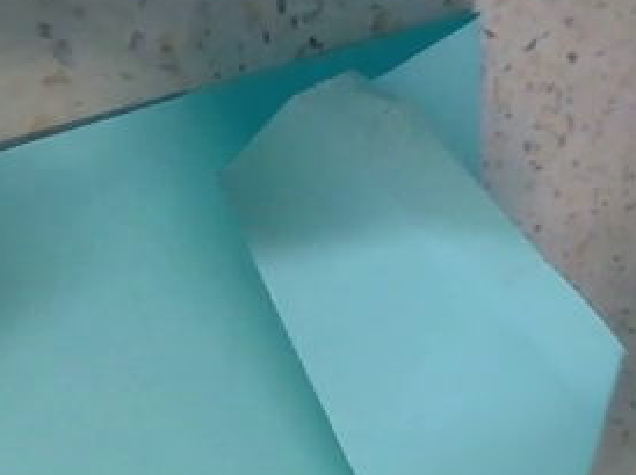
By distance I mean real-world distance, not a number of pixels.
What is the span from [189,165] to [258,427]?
0.156 feet

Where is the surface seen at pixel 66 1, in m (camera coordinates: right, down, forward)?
(-0.028, -0.027, 0.104)

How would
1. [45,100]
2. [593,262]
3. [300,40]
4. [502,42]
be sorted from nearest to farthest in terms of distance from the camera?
[45,100] → [300,40] → [502,42] → [593,262]

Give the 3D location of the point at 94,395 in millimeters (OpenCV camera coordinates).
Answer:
(-30, 21, 124)

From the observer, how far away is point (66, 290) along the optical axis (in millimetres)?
116

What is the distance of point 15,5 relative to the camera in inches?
3.96

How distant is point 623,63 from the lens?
0.182 metres

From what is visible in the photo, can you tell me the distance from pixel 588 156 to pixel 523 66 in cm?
3.3

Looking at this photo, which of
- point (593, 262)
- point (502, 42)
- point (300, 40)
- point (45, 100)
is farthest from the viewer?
point (593, 262)

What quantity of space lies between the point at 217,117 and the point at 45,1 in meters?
0.028

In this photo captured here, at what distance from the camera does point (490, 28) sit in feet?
0.500

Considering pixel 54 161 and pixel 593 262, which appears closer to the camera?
pixel 54 161

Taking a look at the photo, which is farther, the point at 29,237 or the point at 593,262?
the point at 593,262

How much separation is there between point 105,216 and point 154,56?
0.069 ft

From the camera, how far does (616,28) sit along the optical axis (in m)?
0.177

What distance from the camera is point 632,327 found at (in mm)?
222

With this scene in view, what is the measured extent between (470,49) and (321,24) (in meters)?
0.033

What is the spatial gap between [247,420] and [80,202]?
49 millimetres

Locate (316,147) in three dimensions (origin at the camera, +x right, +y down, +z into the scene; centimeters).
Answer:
(0.0, -1.2, 12.3)

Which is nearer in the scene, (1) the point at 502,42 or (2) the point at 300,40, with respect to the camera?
(2) the point at 300,40

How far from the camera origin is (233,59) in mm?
121

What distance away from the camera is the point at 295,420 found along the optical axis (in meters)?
0.152

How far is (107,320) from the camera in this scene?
0.399ft
